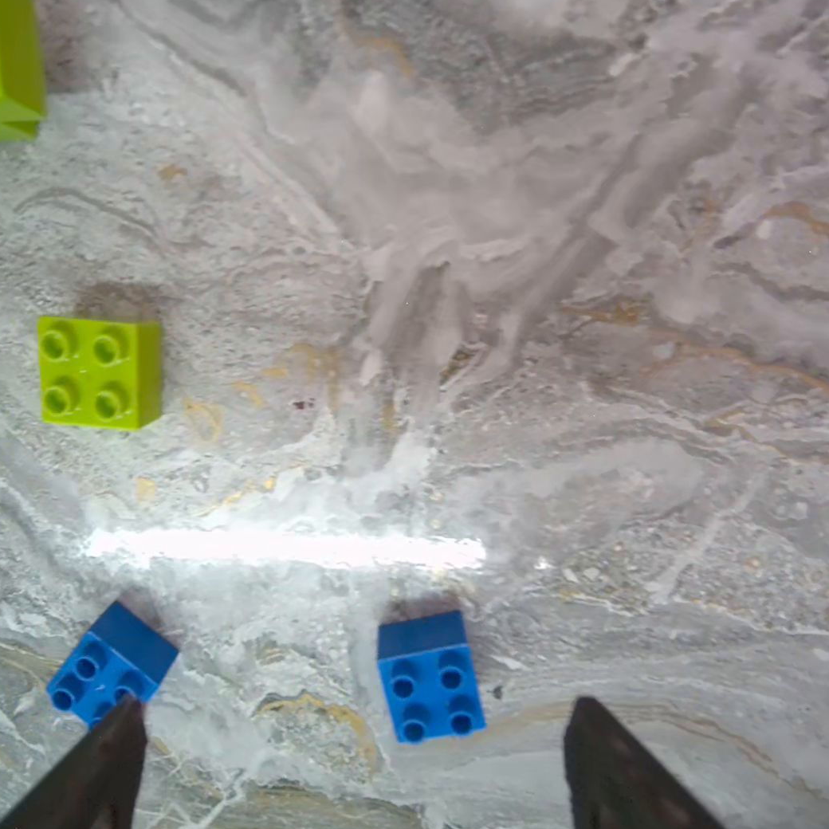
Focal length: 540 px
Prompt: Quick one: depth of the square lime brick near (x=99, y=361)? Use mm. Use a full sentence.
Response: The distance between the lens and the square lime brick near (x=99, y=361) is 165 millimetres.

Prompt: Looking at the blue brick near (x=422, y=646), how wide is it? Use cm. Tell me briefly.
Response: The blue brick near (x=422, y=646) is roughly 3 centimetres across.

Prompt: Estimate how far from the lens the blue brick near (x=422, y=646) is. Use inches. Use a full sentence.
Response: The estimated depth of the blue brick near (x=422, y=646) from the camera is 7 inches.

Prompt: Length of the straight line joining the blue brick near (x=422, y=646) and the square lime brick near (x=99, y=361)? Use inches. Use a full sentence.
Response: Measured point to point, the blue brick near (x=422, y=646) and the square lime brick near (x=99, y=361) are 5 inches apart.

